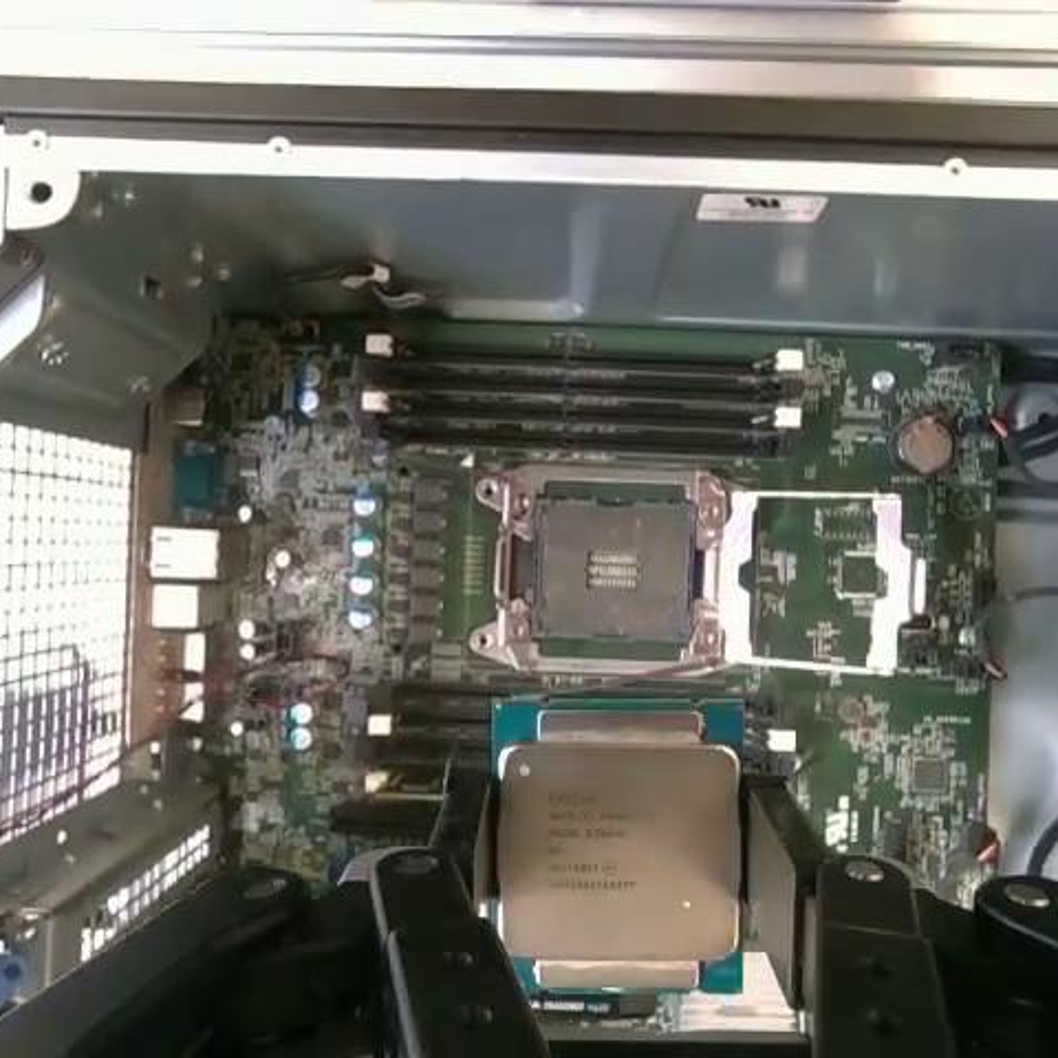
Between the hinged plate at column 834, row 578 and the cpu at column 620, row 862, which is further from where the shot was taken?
The hinged plate.

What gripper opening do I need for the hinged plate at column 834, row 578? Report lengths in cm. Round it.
7 cm.

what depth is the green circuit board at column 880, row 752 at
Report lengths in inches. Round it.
13 in.

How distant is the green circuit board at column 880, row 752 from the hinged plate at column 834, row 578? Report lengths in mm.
68 mm.

